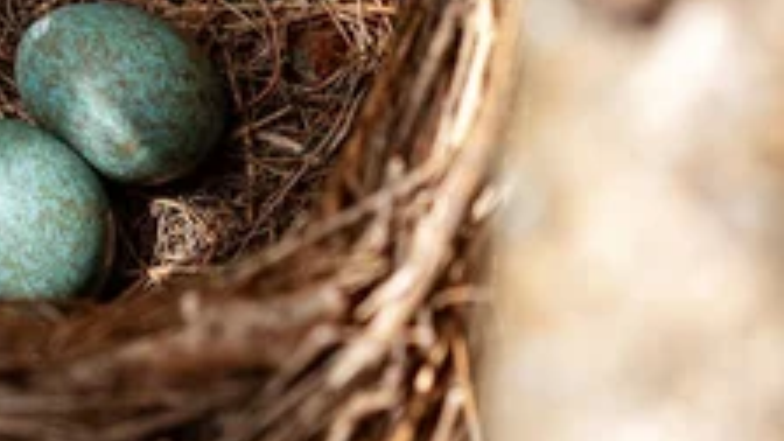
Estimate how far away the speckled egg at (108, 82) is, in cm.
55.0
